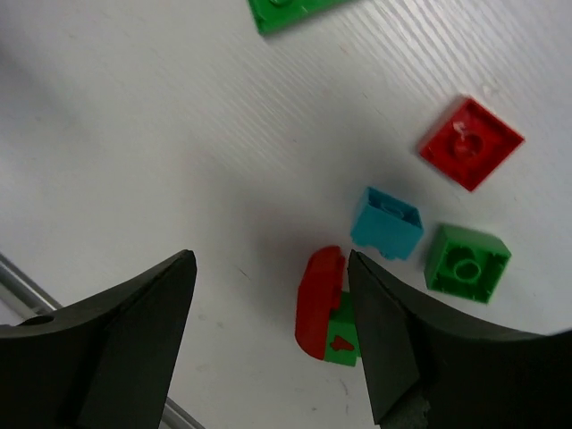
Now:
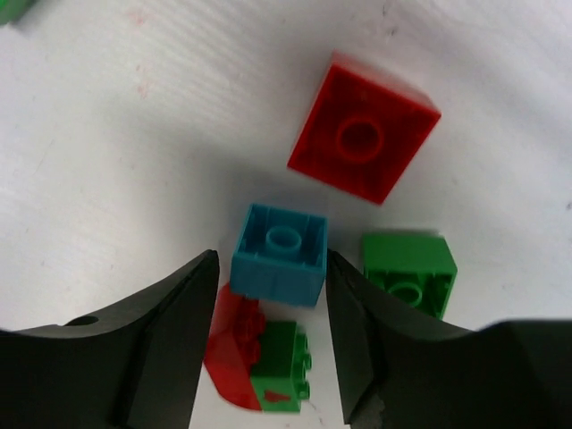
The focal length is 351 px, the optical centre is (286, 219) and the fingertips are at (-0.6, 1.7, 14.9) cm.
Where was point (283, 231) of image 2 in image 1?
[390, 206]
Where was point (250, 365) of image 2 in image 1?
[330, 310]
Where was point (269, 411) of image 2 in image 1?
[329, 360]
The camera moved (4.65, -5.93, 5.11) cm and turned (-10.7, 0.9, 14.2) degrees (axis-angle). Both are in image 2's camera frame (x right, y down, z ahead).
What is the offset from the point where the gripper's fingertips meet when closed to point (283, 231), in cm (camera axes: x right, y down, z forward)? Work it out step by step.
Match in image 1: (390, 206)
Lens distortion: small
With the camera's turn undone = (390, 206) rotated by (10.7, -0.9, -14.2) degrees = (372, 115)
Disparity in y = 115 - 231 = -116 px
Pixels from centre = 115 - 219 = -104 px
Depth = (focal length × move down - pixels from centre × move ahead) / disparity = (351 × (-5.93) - (-104) × 5.11) / (-116) = (-2081.43 - (-531.44)) / (-116) = -1549.99 / (-116) = 13.4 cm
Right of the camera = (x - centre x) × depth / focal length = (283 - 286) × 13.4 / 351 = -0.1 cm
Down from the camera = (y - centre y) × depth / focal length = (231 - 219) × 13.4 / 351 = 0.5 cm
From the fingertips = (right, down, depth) - fingertips = (-0.1, 0.5, 13.4) - (-0.6, 1.7, 14.9) = (0.5, -1.2, -1.5) cm
Between the fingers? no
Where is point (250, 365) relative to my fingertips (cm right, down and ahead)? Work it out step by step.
Match in image 1: (330, 310)
Lens distortion: small
With the camera's turn undone = (330, 310) rotated by (10.7, -0.9, -14.2) degrees = (336, 231)
Disparity in y = 231 - 365 = -134 px
Pixels from centre = 231 - 219 = 12 px
Depth = (focal length × move down - pixels from centre × move ahead) / disparity = (351 × (-5.93) - 12 × 5.11) / (-134) = (-2081.43 - 61.32) / (-134) = -2142.75 / (-134) = 16.0 cm
Right of the camera = (x - centre x) × depth / focal length = (250 - 286) × 16.0 / 351 = -1.6 cm
Down from the camera = (y - centre y) × depth / focal length = (365 - 219) × 16.0 / 351 = 6.7 cm
From the fingertips = (right, down, depth) - fingertips = (-1.6, 6.7, 16.0) - (-0.6, 1.7, 14.9) = (-1.0, 5.0, 1.1) cm
Between the fingers? no
